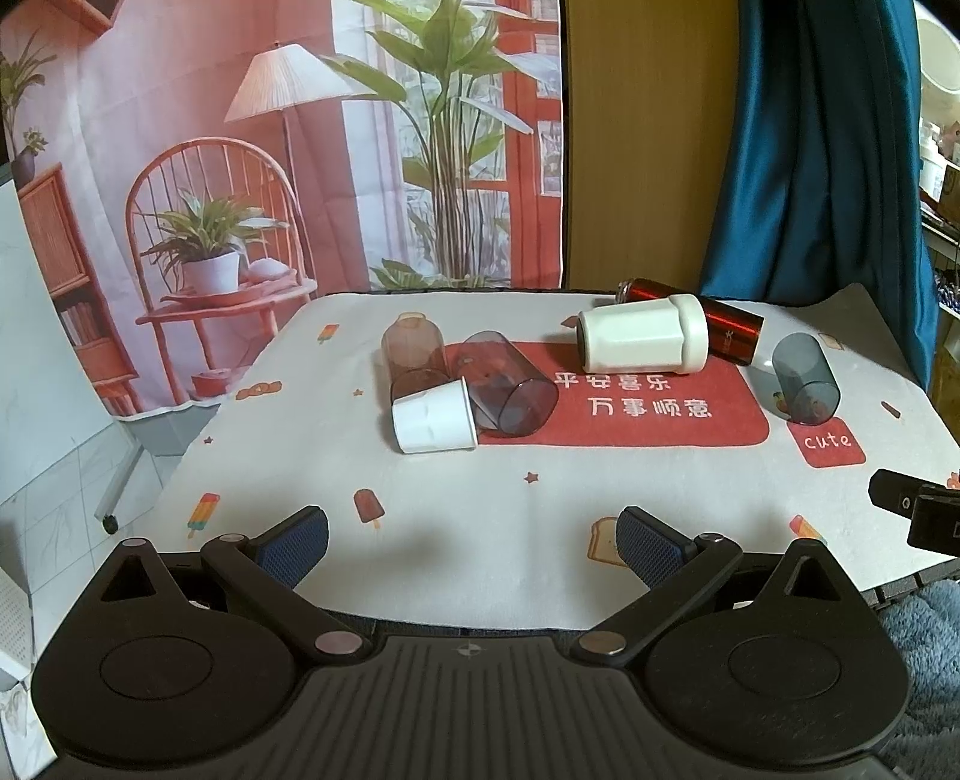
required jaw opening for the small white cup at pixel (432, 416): 70 mm
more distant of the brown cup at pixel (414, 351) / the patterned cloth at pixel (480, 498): The brown cup
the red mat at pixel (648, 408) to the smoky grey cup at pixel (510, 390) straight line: 161 mm
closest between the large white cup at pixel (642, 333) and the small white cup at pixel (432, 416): The small white cup
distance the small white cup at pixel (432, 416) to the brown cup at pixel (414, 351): 86 mm
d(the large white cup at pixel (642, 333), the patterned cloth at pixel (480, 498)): 240 mm
